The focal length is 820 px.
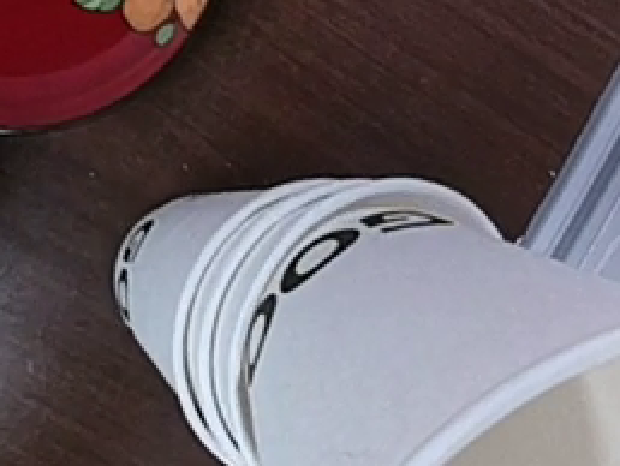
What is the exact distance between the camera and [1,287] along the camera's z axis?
0.319m

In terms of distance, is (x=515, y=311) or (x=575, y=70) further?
(x=575, y=70)

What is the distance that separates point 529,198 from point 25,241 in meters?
0.216

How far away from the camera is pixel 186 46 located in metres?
0.313

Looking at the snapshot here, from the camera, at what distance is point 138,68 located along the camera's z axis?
0.294 m

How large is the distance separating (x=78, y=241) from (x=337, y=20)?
138 mm

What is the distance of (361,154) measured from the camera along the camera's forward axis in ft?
1.098

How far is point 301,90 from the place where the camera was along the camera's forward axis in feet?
1.064

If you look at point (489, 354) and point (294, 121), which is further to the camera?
point (294, 121)

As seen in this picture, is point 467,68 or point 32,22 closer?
point 32,22

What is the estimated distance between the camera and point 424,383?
0.319ft

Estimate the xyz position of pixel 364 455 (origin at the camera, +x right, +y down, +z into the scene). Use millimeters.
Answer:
(6, 26, 93)

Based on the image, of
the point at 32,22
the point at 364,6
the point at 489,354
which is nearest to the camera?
the point at 489,354

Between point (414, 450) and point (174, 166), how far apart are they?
0.250 meters

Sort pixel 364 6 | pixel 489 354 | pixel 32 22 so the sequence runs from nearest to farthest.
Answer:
pixel 489 354 → pixel 32 22 → pixel 364 6

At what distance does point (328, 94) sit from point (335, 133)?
16mm

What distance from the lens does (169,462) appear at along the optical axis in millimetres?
349

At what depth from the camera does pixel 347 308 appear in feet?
0.432

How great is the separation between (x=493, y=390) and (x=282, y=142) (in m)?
0.248

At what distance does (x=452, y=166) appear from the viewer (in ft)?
1.126

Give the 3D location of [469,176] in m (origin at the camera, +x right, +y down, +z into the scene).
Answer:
(0.069, -0.024, 0.345)

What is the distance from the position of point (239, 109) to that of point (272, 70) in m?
0.020

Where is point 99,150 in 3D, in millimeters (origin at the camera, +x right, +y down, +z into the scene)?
(-83, -33, 315)
